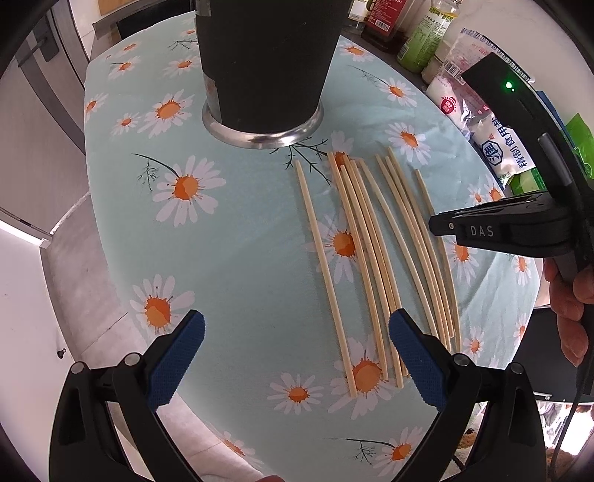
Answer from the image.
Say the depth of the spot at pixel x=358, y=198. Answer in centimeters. Maybe 18.2 centimeters.
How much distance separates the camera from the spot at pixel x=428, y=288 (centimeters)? 17.5 centimeters, roughly.
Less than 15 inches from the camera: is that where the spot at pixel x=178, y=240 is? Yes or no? yes
